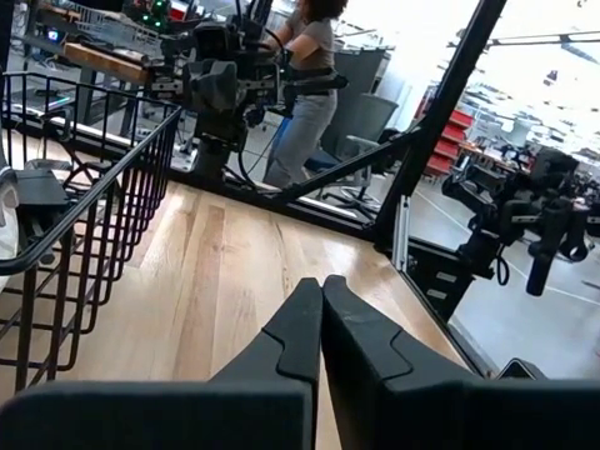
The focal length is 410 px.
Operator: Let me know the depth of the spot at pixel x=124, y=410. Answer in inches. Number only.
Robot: 1.4
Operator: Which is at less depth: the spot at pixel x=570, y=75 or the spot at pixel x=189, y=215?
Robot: spot at pixel x=189, y=215
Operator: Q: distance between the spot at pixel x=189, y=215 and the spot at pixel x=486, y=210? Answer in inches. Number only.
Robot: 23.7
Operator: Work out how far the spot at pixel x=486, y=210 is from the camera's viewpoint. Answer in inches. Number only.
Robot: 33.3
